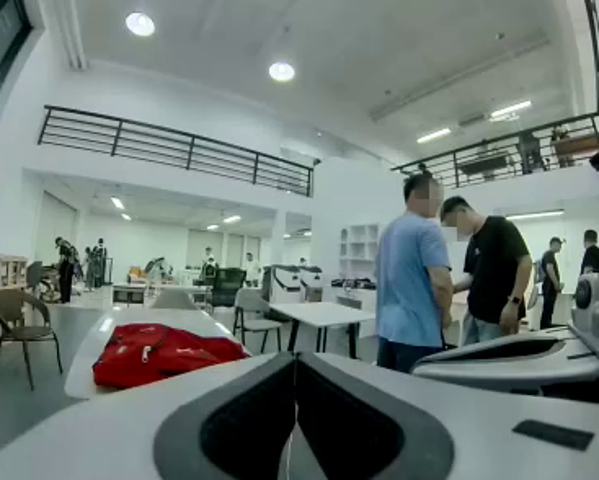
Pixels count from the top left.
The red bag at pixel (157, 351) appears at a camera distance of 0.60m.
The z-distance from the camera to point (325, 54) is 5.07m.
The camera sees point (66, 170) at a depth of 3.32m.
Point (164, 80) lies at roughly 4.54m from the camera.
